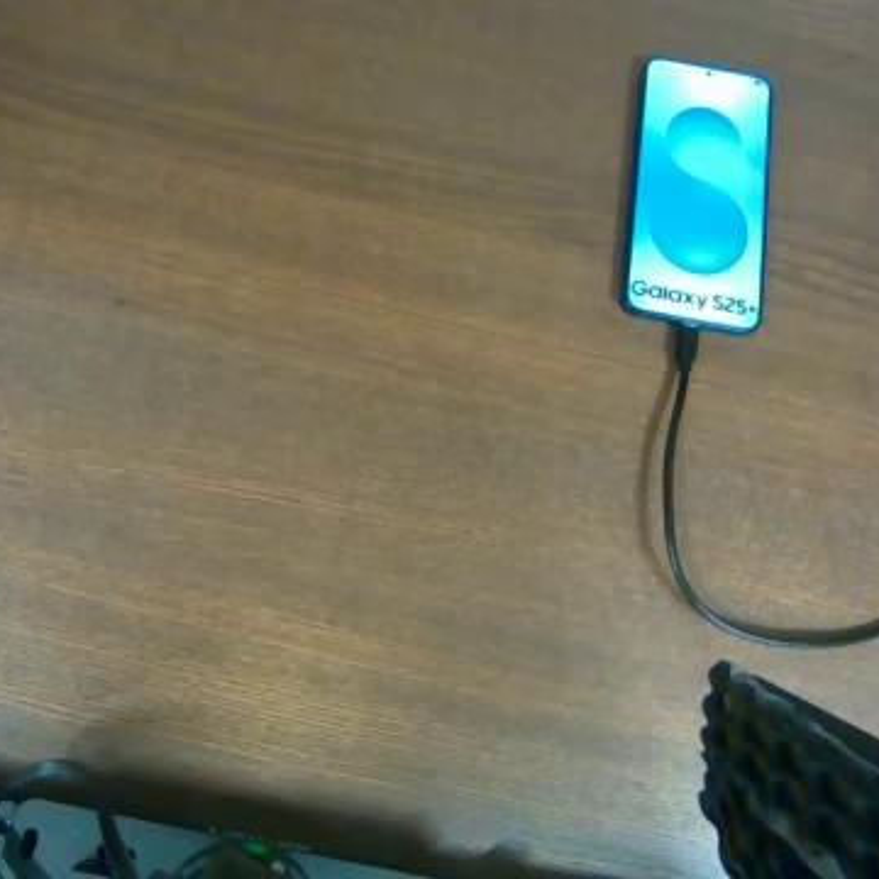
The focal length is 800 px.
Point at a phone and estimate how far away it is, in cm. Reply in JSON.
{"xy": [706, 120], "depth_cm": 44.0}
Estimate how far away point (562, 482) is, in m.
0.396
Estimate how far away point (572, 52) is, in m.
0.450
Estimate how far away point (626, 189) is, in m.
0.435
